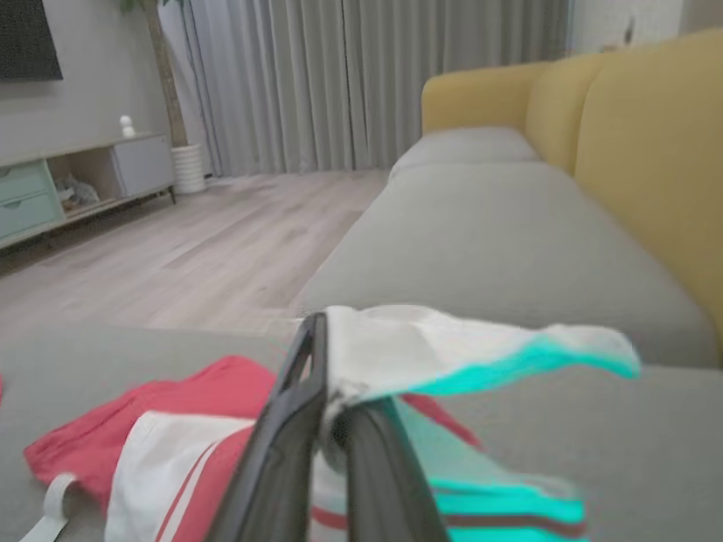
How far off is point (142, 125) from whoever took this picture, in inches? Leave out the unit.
124.1

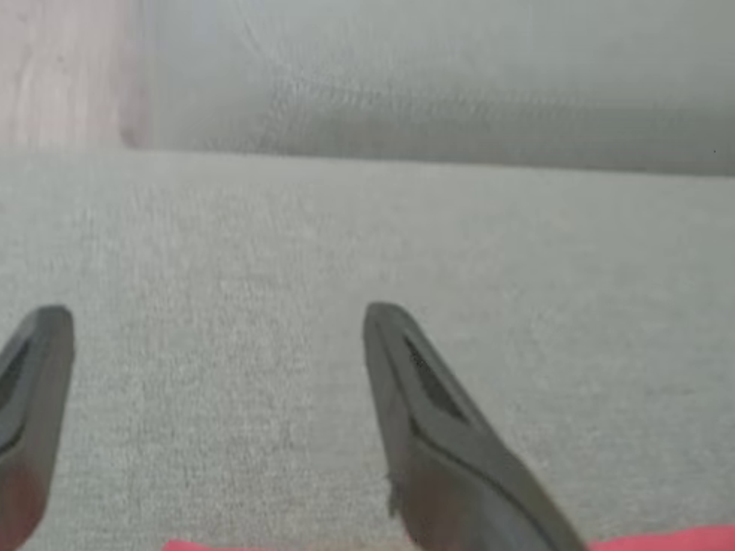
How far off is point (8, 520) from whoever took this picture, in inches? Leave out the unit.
2.8

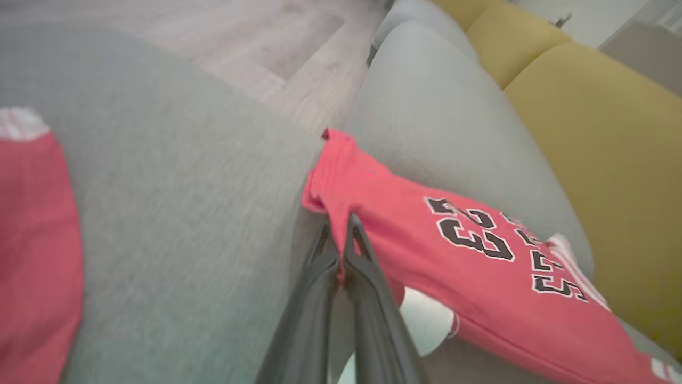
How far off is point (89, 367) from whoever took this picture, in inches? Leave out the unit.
3.5

